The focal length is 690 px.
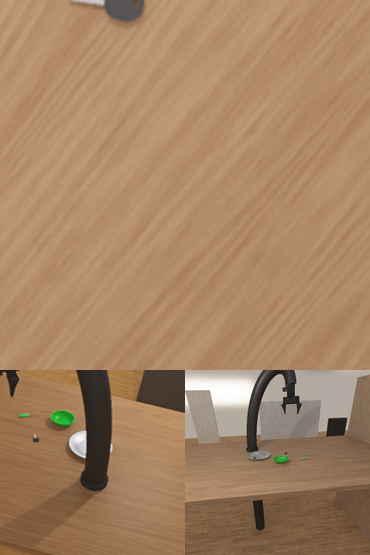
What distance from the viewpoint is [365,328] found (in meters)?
0.42

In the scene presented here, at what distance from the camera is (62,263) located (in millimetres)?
406

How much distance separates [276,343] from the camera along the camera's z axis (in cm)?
42.0

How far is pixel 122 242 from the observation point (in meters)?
0.41

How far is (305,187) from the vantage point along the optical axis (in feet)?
1.32

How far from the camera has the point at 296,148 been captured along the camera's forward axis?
0.40m

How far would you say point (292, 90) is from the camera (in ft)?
1.28
